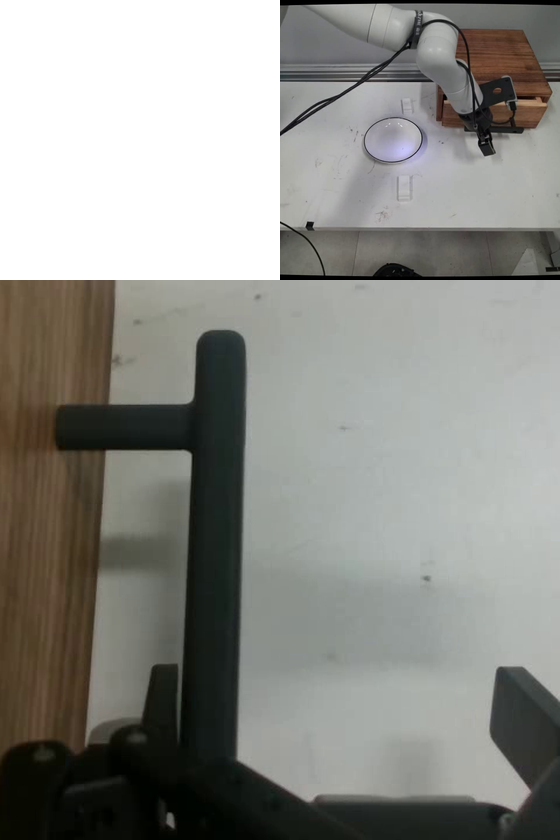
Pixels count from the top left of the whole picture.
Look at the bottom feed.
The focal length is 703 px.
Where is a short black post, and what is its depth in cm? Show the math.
Position in the image: (123, 427)
Opposite edges: (123, 405), (123, 449)
Size in pixels = 449 - 405 = 44 px
Actual size ≈ 1.2 cm
Distance = focal length · actual size / size in pixels = 703 · 1.2 / 44 = 19.2 cm
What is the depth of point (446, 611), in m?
0.246
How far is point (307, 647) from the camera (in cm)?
24.9
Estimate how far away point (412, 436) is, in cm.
26.1
